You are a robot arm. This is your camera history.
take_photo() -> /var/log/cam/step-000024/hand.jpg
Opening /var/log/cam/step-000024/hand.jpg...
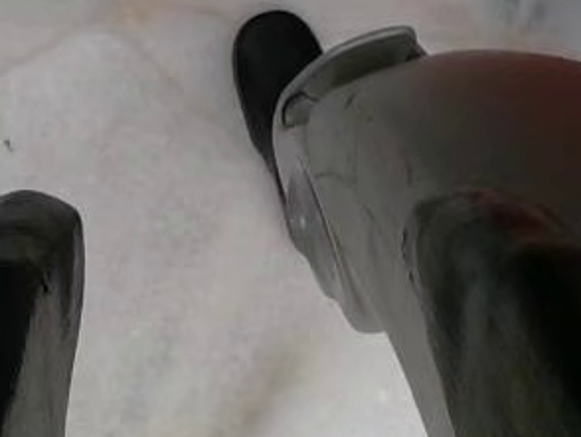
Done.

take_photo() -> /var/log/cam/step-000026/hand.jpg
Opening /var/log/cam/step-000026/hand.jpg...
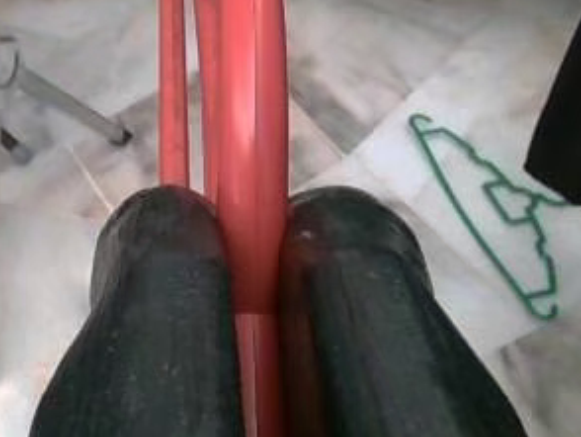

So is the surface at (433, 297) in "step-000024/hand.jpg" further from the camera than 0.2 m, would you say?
no
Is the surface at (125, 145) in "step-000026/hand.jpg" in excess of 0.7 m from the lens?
yes
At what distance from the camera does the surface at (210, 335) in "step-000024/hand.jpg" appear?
Somewhere near 0.644 m.
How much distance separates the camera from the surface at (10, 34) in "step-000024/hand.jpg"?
Roughly 0.583 m.
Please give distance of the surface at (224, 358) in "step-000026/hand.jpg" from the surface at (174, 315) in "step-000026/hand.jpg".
That's roughly 0.006 m.
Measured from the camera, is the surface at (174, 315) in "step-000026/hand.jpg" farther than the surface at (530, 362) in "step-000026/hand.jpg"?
no
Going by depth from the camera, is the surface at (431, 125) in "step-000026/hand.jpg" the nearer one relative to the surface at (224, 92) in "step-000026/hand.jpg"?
no
